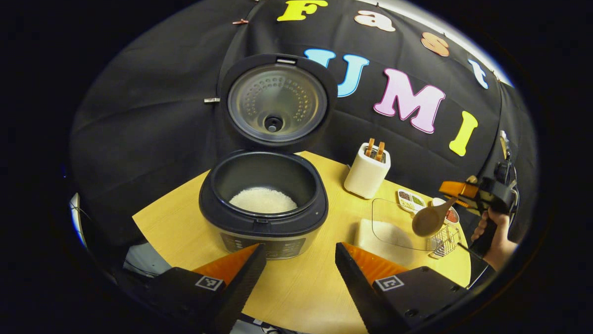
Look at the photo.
Question: What's the distance to the cooker @ x=264, y=205 from the camera position? No need to be exact. Spell it out.
Answer: three hundred forty-one millimetres

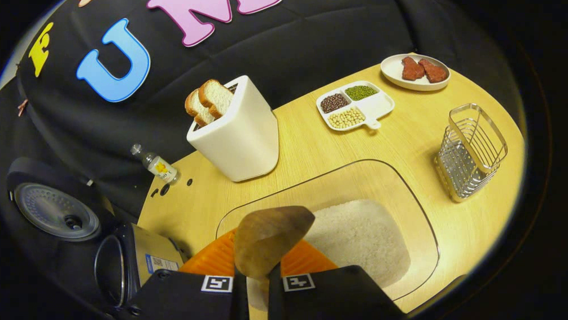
Question: What's the distance to the spot at pixel x=253, y=98 from the camera position? No need to be exact. Spell it out.
Answer: three hundred seventy-three millimetres

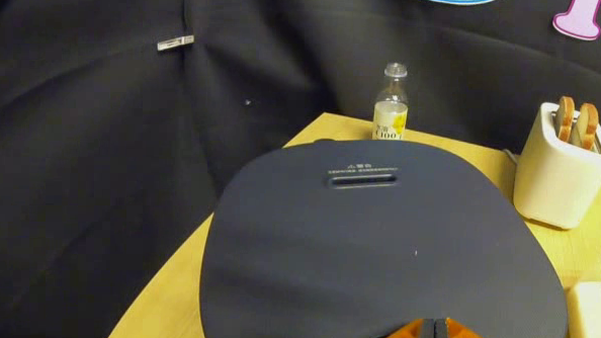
Question: What's the distance to the dark rice cooker @ x=378, y=252 from the camera position? No need to be exact. Spell it out.
Answer: one hundred eighty-four millimetres

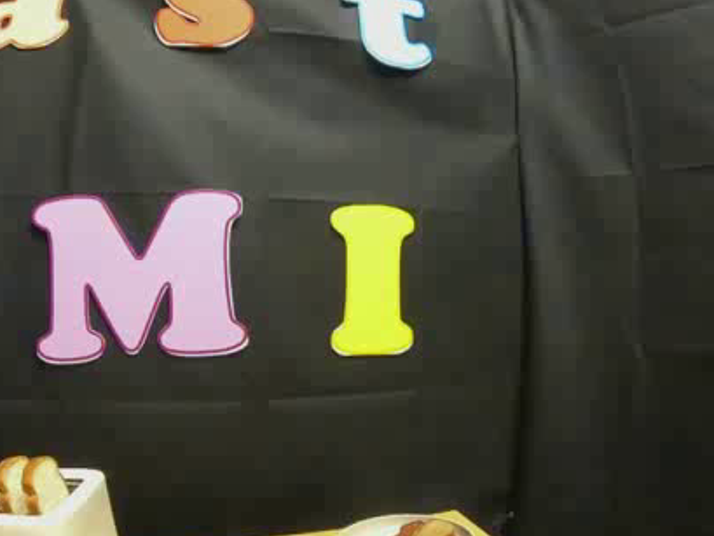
Question: What's the distance to the spot at pixel x=585, y=151 from the camera position? No need to be exact. Spell it out.
Answer: one thousand one hundred ninety-seven millimetres

